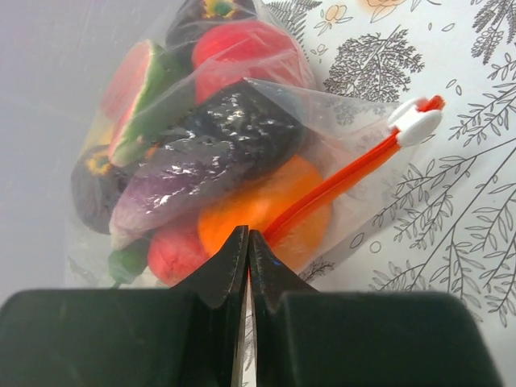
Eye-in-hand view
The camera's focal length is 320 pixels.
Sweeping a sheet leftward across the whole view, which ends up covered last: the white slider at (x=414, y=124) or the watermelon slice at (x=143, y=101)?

the watermelon slice

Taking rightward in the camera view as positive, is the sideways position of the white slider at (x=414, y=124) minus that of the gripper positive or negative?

positive

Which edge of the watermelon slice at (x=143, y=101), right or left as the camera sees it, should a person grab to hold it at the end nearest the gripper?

right

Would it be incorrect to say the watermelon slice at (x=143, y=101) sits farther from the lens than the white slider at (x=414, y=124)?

no

